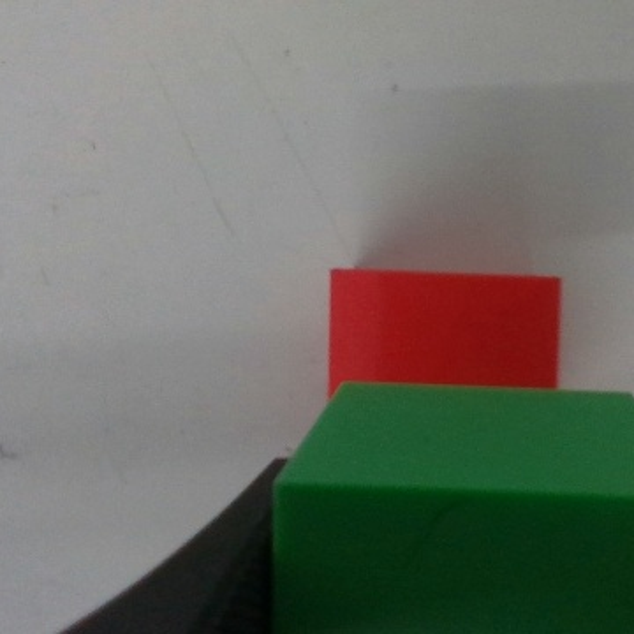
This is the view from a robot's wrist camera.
the green cube z distance from camera = 4 inches
